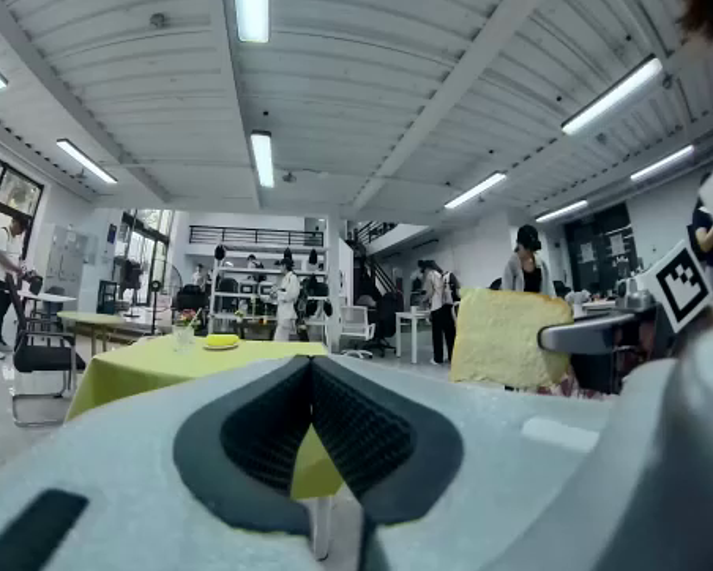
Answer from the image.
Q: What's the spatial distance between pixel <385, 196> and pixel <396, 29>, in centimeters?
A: Around 319.1 centimeters.
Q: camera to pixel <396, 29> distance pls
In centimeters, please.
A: I'd say 118.7 centimeters.
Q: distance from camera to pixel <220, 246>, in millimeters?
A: Close to 3429 millimeters.
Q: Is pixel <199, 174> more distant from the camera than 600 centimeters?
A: no
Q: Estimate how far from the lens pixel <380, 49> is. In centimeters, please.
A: 137.6 centimeters.
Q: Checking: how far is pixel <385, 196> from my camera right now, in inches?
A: It's about 171.9 inches away.
